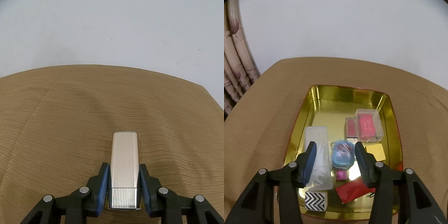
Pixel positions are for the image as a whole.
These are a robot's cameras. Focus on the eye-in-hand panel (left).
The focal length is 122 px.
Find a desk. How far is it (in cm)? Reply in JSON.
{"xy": [45, 136], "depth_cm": 15.7}
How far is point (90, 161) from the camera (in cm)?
14.2
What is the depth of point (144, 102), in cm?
23.6
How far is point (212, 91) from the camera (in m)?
0.413
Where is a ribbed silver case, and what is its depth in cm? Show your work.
Location: (124, 166)
Endpoints: (109, 169), (138, 170)
Size in pixels = √((138 − 109)² + (170 − 169)²) = 29 px
Real size ≈ 2.6 cm
Depth = focal length × real size / size in pixels = 122 × 2.6 / 29 = 10.9 cm
